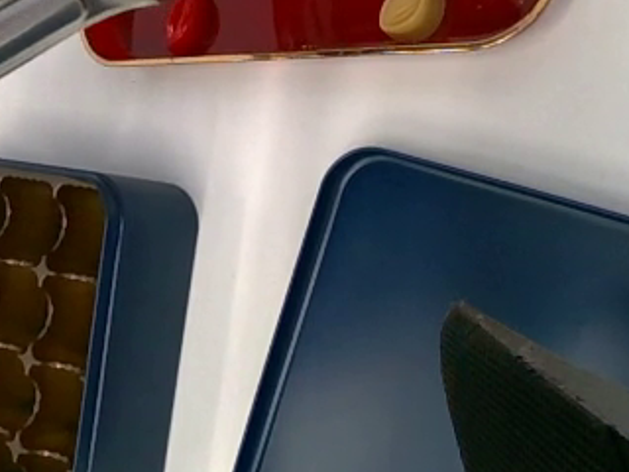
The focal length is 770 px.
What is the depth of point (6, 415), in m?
0.384
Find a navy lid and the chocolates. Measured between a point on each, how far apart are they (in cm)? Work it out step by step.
Navy lid: at (458, 258), depth ~ 29.7 cm
Chocolates: at (413, 10), depth ~ 29.7 cm
Difference in the image plane ~ 9.7 cm
Depth difference = 29.7 - 29.7 = 0.0 cm
Distance = sqrt(difference in the image plane**2 + depth difference**2) = sqrt(9.7**2 + 0.0**2) = 9.7 cm
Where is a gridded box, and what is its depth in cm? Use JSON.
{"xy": [134, 386], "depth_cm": 35.1}
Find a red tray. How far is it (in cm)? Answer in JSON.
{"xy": [262, 0], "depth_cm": 35.8}
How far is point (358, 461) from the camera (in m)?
0.317
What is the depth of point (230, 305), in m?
0.360
